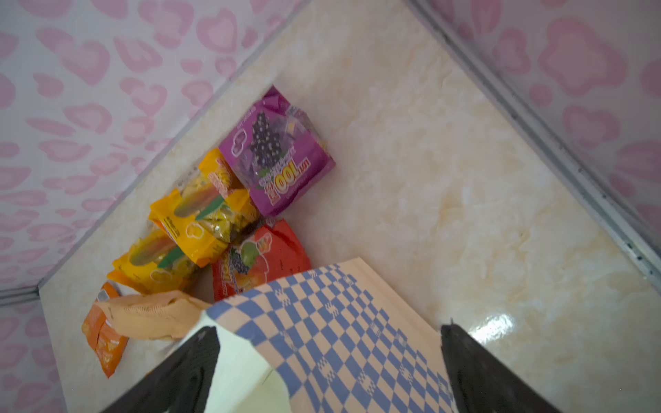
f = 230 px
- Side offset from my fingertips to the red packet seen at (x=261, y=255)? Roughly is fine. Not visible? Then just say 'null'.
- left 10 centimeters
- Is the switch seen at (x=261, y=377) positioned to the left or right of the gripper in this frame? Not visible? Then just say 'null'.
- null
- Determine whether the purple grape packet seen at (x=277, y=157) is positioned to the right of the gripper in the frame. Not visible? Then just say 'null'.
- no
